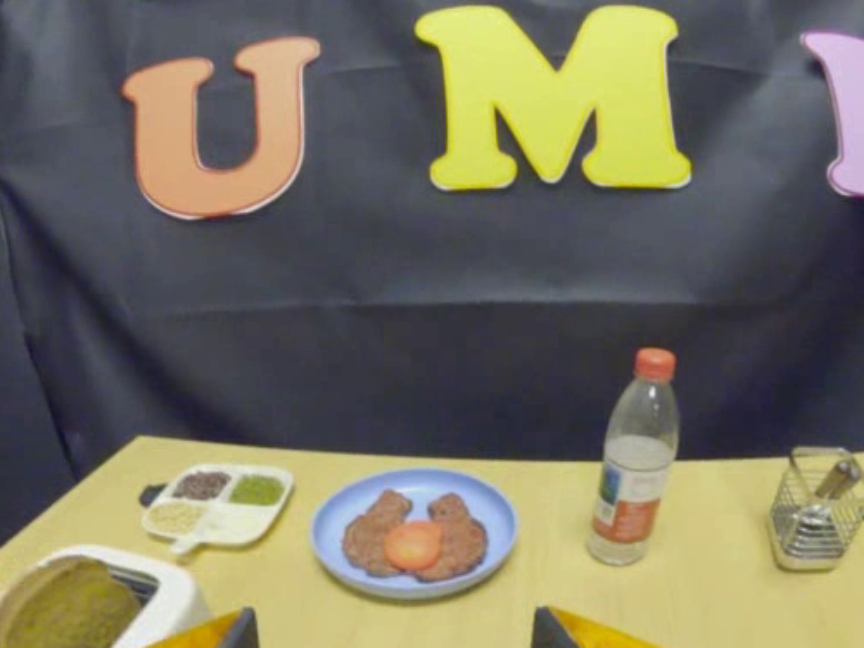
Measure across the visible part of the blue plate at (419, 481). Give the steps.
Real size ≈ 20.5 cm
Opposite edges: (311, 534), (515, 534)
Apparent size = 515 - 311 = 204 px
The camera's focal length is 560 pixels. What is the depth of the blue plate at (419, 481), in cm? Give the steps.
Distance = focal length × real size / apparent size = 560 × 20.5 / 204 = 56.3 cm
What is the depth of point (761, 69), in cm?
55.2
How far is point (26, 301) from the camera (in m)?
0.820
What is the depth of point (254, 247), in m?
0.789
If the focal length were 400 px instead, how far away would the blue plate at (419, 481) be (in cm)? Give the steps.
Distance = focal length × real size / apparent size = 400 × 20.5 / 204 = 40.2 cm
